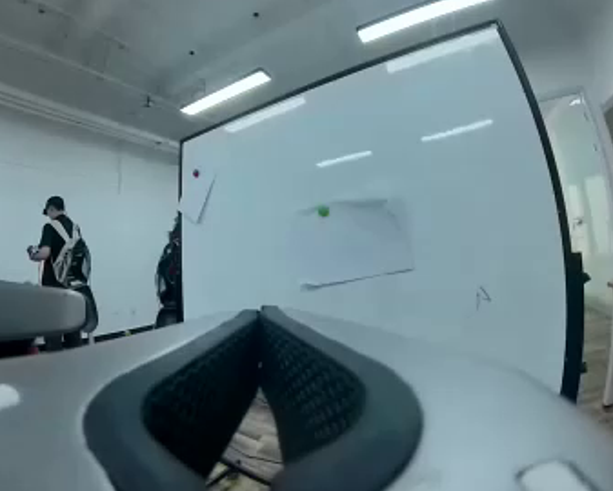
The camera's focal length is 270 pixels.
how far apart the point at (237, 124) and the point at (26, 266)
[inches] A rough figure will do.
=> about 118 in
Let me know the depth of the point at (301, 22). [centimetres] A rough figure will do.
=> about 243 cm
